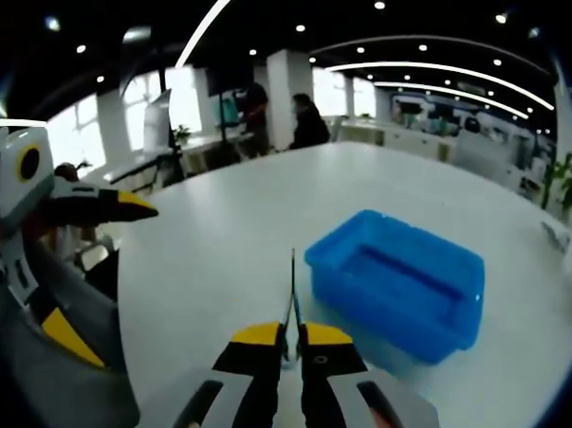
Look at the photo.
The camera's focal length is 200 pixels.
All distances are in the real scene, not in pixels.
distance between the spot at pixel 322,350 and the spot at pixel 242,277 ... 17.7 cm
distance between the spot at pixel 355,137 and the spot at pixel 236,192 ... 328.0 cm
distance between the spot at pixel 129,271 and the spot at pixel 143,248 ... 6.2 cm
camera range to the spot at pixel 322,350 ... 6.8 cm
